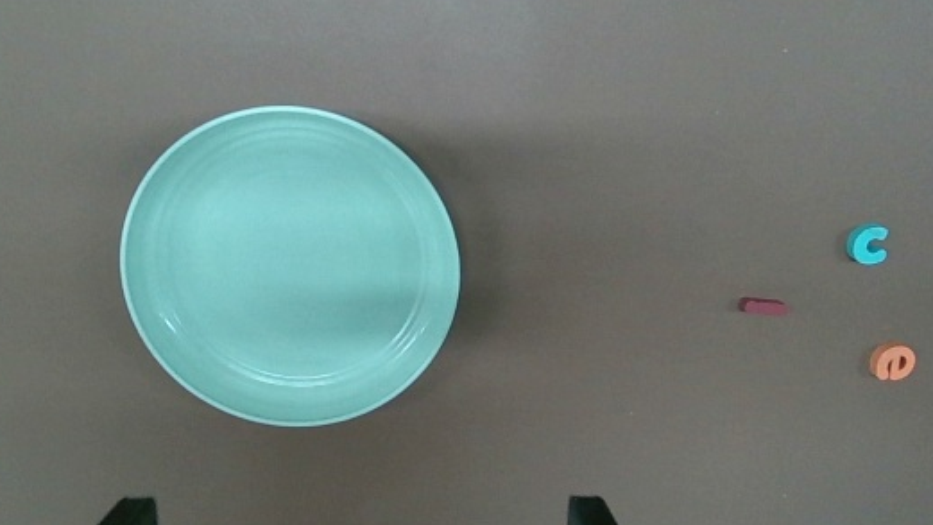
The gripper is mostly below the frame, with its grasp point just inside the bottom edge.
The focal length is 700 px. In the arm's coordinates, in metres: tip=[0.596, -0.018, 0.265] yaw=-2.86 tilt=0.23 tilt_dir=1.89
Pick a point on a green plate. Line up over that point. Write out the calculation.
Green plate: pixel (289, 264)
Going straight down, the gripper lands at: (386, 213)
Gap right in the picture ≈ -0.061 m
Gap up in the picture ≈ -0.031 m
Picture right, in the arm's axes = (cos(yaw), sin(yaw)) = (cos(-2.86), sin(-2.86)) = (-0.961, -0.278)
Picture up, in the arm's axes = (-sin(yaw), cos(yaw)) = (0.278, -0.961)
Move = gap right * picture right + gap up * picture up = -0.061 * (-0.961, -0.278) + (-0.031) * (0.278, -0.961) = (0.050, 0.047) m
Target = tip + move = (0.596, -0.018) + (0.050, 0.047) = (0.646, 0.029) m
Length of the move = sqrt(0.050^2 + 0.047^2) = 0.069 m
Lined up to begin with (within 0.02 m)? 0.069 >= 0.02, so no
